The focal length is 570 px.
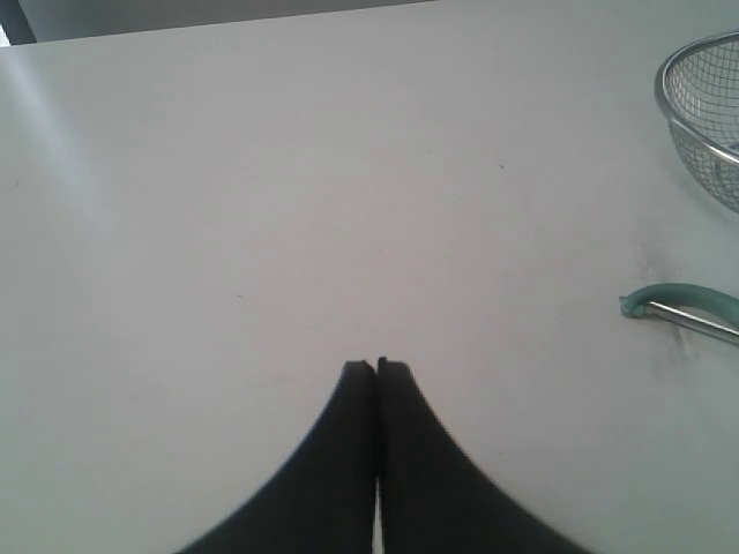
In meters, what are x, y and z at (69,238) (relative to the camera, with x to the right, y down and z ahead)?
(-0.194, -0.009, 0.374)

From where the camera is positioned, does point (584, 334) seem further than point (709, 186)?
No

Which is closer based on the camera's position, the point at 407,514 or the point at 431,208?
the point at 407,514

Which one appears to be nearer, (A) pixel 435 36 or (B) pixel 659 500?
(B) pixel 659 500

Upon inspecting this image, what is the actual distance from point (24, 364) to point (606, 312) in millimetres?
301

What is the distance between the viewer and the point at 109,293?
1.087 ft

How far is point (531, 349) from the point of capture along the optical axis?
281 millimetres

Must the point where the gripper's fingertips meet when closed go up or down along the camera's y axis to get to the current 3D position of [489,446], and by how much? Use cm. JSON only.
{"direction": "down", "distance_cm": 5.1}

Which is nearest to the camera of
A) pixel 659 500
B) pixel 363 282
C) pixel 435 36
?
pixel 659 500

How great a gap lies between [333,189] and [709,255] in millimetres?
234

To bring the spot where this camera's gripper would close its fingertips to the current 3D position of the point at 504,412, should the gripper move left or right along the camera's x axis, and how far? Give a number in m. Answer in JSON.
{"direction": "right", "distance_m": 0.059}

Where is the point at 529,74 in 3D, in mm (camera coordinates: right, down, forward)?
(145, -160, 515)

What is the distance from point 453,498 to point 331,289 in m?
0.25

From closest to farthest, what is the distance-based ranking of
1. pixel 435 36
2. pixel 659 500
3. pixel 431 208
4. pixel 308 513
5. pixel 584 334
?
pixel 308 513
pixel 659 500
pixel 584 334
pixel 431 208
pixel 435 36

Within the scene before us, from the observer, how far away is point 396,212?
0.37m

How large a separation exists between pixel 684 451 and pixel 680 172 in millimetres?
219

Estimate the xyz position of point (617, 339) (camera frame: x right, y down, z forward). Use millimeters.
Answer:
(123, 44, 283)

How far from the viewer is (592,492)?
0.23 metres

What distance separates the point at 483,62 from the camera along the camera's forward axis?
539 millimetres

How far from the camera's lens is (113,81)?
554 mm

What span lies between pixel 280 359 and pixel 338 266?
74mm

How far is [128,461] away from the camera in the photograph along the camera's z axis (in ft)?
0.81

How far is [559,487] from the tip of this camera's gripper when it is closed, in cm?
14.5

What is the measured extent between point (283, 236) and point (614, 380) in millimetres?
206

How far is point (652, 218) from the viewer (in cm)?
35.2

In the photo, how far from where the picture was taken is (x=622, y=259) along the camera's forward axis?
0.33 m

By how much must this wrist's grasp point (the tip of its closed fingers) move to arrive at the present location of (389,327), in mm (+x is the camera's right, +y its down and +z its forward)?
(10, 8, 178)
